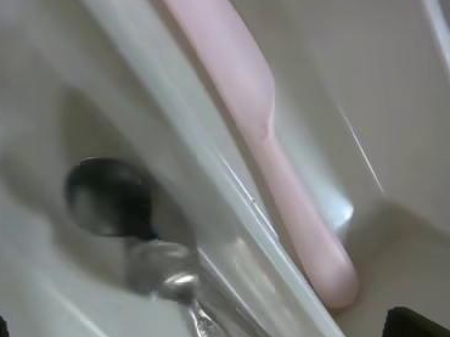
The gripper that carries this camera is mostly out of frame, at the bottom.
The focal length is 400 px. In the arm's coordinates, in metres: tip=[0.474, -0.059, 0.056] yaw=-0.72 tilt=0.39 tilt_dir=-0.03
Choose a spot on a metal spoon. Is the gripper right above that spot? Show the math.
Metal spoon: at (106, 198)
Where the gripper would land: (147, 246)
Offset right in the picture ≈ -0.015 m
Offset up in the picture ≈ 0.020 m
Picture right, in the arm's axes = (cos(yaw), sin(yaw)) = (cos(-0.72), sin(-0.72)) = (0.752, -0.659)
Picture up, in the arm's axes = (-sin(yaw), cos(yaw)) = (0.659, 0.752)
Move = offset right × picture right + offset up × picture up = -0.015 × (0.752, -0.659) + 0.020 × (0.659, 0.752) = (0.002, 0.025) m
Target = tip + move = (0.474, -0.059) + (0.002, 0.025) = (0.476, -0.034) m
Distance to move = √(0.002² + 0.025²) = 0.025 m
Lined up (within 0.02 m)? 0.025 ≥ 0.02, so no
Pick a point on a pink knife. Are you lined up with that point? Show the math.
Pink knife: at (264, 130)
Where the gripper would land: (147, 246)
Offset right in the picture ≈ 0.047 m
Offset up in the picture ≈ 0.043 m
Picture right, in the arm's axes = (cos(yaw), sin(yaw)) = (cos(-0.72), sin(-0.72)) = (0.752, -0.659)
Picture up, in the arm's axes = (-sin(yaw), cos(yaw)) = (0.659, 0.752)
Move = offset right × picture right + offset up × picture up = 0.047 × (0.752, -0.659) + 0.043 × (0.659, 0.752) = (0.064, 0.001) m
Target = tip + move = (0.474, -0.059) + (0.064, 0.001) = (0.538, -0.058) m
Distance to move = √(0.064² + 0.001²) = 0.064 m
Lined up (within 0.02 m)? 0.064 ≥ 0.02, so no
